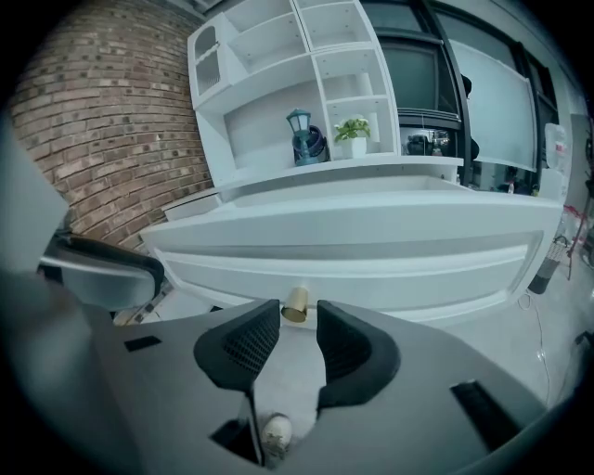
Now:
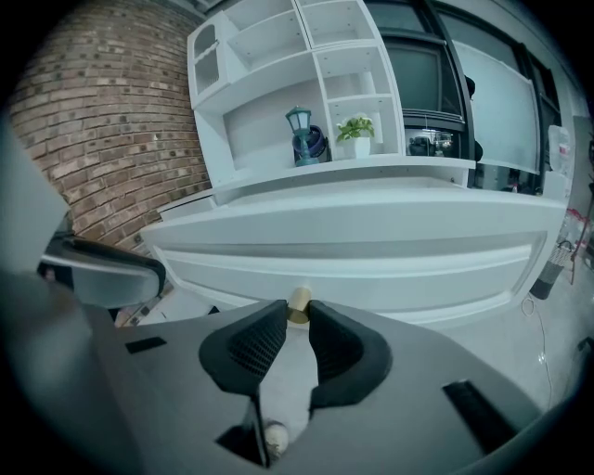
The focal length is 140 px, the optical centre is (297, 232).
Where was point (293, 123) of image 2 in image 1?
[294, 125]
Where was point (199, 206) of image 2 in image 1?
[201, 205]
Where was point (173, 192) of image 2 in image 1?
[176, 191]
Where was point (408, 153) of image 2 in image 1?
[406, 151]
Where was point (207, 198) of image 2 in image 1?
[210, 197]
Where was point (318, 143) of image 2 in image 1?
[317, 143]
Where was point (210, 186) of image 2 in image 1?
[212, 185]
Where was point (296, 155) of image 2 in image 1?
[296, 154]
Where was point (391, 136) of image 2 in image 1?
[387, 136]
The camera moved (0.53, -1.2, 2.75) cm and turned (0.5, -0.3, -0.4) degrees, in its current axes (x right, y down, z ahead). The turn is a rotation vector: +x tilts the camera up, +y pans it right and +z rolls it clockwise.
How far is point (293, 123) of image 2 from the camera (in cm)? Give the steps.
Match in image 1: (294, 125)
Lens distortion: too large to triangulate
Depth by eye ≈ 35.1 cm
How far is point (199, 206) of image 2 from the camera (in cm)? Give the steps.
Match in image 1: (201, 205)
Lens distortion: too large to triangulate
Depth by eye ≈ 36.7 cm
